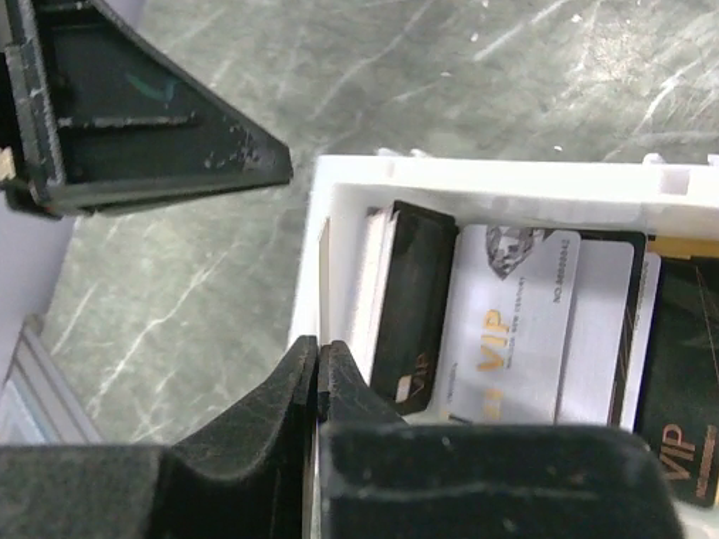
What is the range offset of the spot at pixel (658, 179) behind the spot at pixel (318, 392)? Answer in cm. 4.0 cm
What is the range offset of the spot at pixel (0, 31) behind the spot at pixel (305, 389)? Answer in cm. 6.6 cm
What is the range offset of the spot at pixel (136, 292) behind the spot at pixel (440, 77)? Answer in cm. 15.1 cm
is the spot at pixel (714, 497) closer than 10 cm to the camera
Answer yes or no. no
